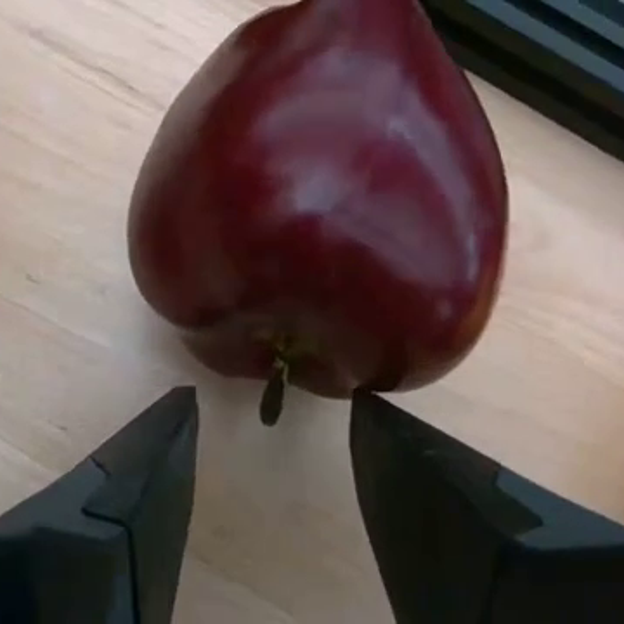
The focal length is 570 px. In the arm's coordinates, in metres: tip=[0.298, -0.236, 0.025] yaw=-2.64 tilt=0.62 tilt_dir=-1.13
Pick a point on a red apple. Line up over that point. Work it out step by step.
Red apple: pixel (319, 200)
Spot straight below the gripper: (266, 420)
Gap right in the picture ≈ 0.000 m
Gap up in the picture ≈ 0.027 m
Picture right, in the arm's axes = (cos(yaw), sin(yaw)) = (cos(-2.64), sin(-2.64)) = (-0.877, -0.481)
Picture up, in the arm's axes = (-sin(yaw), cos(yaw)) = (0.481, -0.877)
Move = gap right × picture right + gap up × picture up = 0.000 × (-0.877, -0.481) + 0.027 × (0.481, -0.877) = (0.013, -0.024) m
Goal = tip + move = (0.298, -0.236) + (0.013, -0.024) = (0.311, -0.260) m
Distance to move = √(0.013² + (-0.024)²) = 0.027 m
Lined up before the move (within 0.02 m)? 0.027 ≥ 0.02, so no
